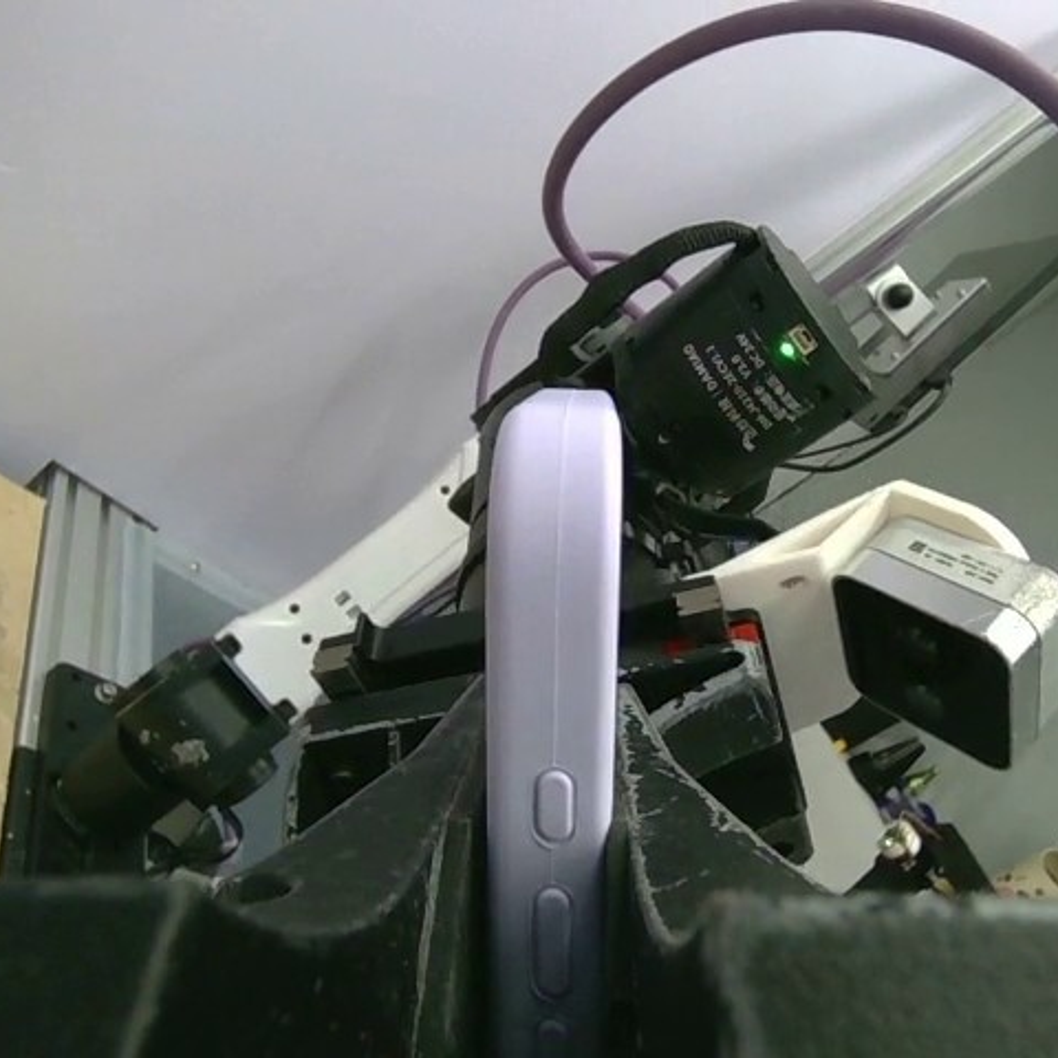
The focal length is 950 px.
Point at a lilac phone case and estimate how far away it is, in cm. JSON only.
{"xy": [554, 483], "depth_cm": 8.4}
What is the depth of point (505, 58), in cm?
64.9
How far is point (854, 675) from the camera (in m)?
0.217
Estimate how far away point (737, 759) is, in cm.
20.1
